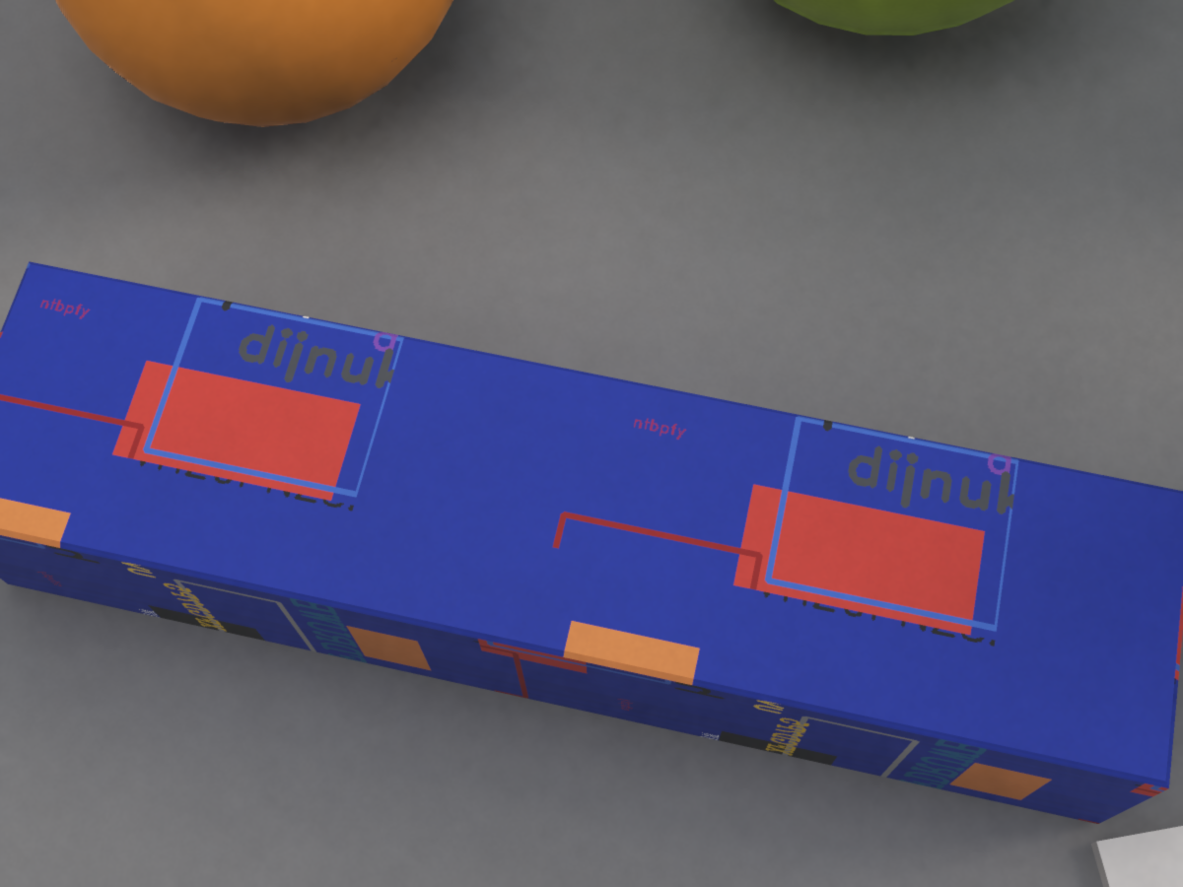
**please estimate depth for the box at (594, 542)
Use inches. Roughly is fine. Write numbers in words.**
Nine inches

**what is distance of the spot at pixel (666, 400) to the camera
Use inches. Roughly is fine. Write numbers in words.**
Ten inches

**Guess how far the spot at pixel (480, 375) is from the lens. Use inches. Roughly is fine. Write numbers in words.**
Ten inches

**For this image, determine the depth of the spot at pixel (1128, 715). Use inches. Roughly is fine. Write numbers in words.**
Nine inches

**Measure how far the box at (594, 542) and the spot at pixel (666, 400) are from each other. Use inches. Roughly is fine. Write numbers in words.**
One inch

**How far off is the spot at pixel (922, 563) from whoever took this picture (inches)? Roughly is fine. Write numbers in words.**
Nine inches

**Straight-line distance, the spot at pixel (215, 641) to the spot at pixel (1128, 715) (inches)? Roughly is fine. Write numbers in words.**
Six inches

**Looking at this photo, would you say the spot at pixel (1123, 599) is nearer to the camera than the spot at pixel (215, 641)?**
Yes

